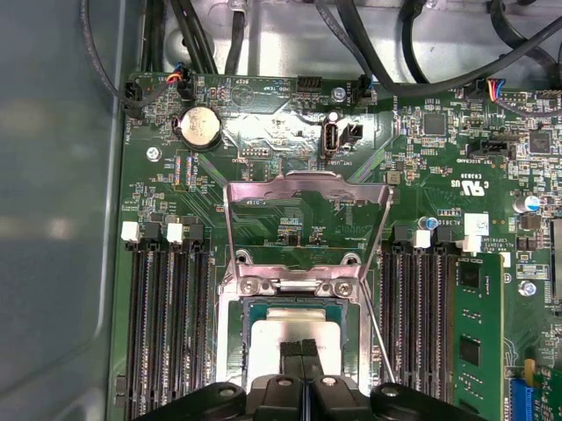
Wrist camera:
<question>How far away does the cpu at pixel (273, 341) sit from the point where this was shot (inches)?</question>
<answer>Roughly 6.5 in.</answer>
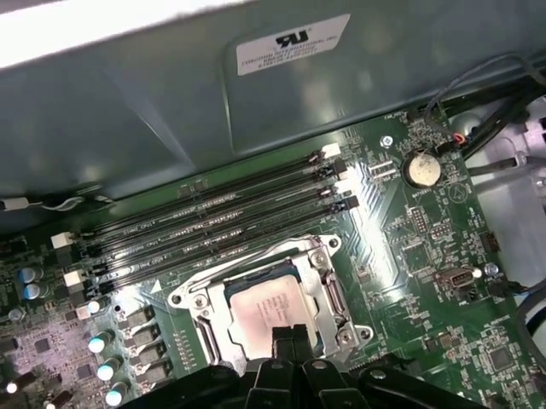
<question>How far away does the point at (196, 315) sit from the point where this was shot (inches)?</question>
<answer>Roughly 7.2 in.</answer>
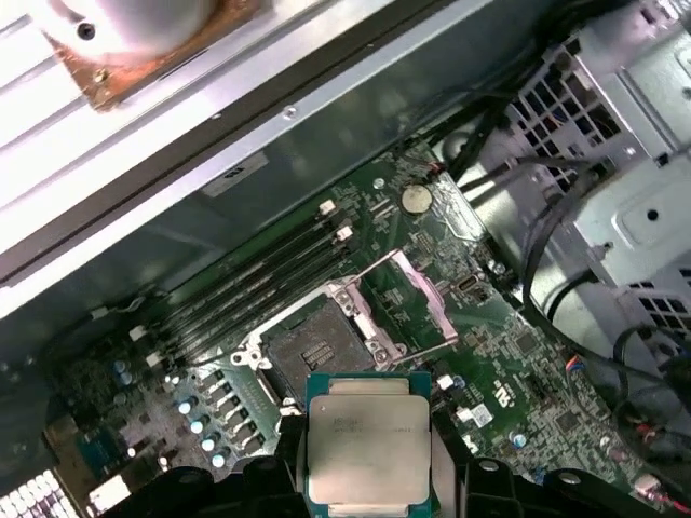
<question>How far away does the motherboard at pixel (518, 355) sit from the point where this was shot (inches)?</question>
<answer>Roughly 11.4 in.</answer>
